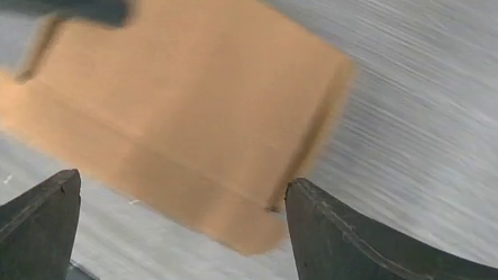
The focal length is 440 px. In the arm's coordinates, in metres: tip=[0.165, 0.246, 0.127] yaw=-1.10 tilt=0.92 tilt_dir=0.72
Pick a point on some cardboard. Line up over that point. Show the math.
Cardboard: at (196, 107)
Going straight down, the gripper lands at: (220, 171)
Gap right in the picture ~ -0.010 m
Gap up in the picture ~ 0.029 m
Picture right, in the arm's axes = (cos(yaw), sin(yaw)) = (cos(-1.10), sin(-1.10)) = (0.454, -0.891)
Picture up, in the arm's axes = (-sin(yaw), cos(yaw)) = (0.891, 0.454)
Move = gap right * picture right + gap up * picture up = -0.010 * (0.454, -0.891) + 0.029 * (0.891, 0.454) = (0.021, 0.022) m
Goal = tip + move = (0.165, 0.246) + (0.021, 0.022) = (0.186, 0.268) m
Distance to move = sqrt(0.021**2 + 0.022**2) = 0.030 m
Lined up before the move (within 0.02 m)? 0.030 >= 0.02, so no
